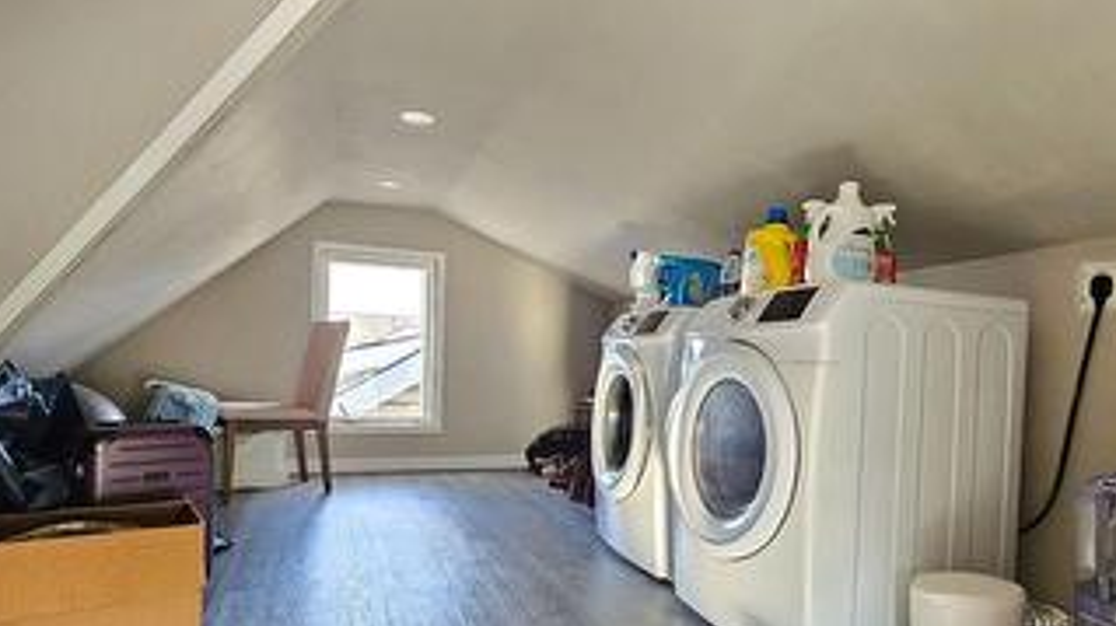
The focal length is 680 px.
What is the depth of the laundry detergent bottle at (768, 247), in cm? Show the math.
Opposite edges: (772, 205), (772, 290)
Actual size ≈ 22.9 cm
Size in the image = 290 - 205 = 85 px
Distance = focal length × actual size / size in the image = 680 × 22.9 / 85 = 183.2 cm
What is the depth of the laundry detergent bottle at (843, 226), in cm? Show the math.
Opposite edges: (849, 180), (849, 281)
Actual size ≈ 24.2 cm
Size in the image = 281 - 180 = 101 px
Distance = focal length × actual size / size in the image = 680 × 24.2 / 101 = 162.9 cm
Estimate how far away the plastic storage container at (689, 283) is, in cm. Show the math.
Opposite edges: (655, 279), (723, 279)
Actual size ≈ 24.2 cm
Size in the image = 723 - 655 = 68 px
Distance = focal length × actual size / size in the image = 680 × 24.2 / 68 = 242.0 cm
